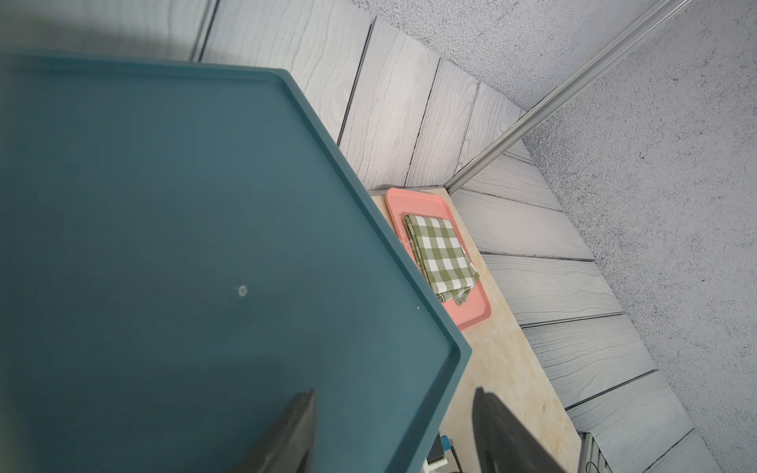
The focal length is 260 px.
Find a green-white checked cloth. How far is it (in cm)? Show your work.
Location: (445, 265)
Edges: (419, 216), (464, 300)
Apparent span = sqrt((464 - 419)**2 + (300 - 216)**2) = 95 px
Physical span ~ 19.1 cm
Distance = focal length * physical span / apparent span = 260 * 19.1 / 95 = 52.3 cm
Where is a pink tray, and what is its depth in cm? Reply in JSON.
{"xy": [406, 202], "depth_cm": 56.9}
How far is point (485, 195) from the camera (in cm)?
72.4
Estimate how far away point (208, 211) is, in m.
0.125
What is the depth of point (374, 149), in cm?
45.4
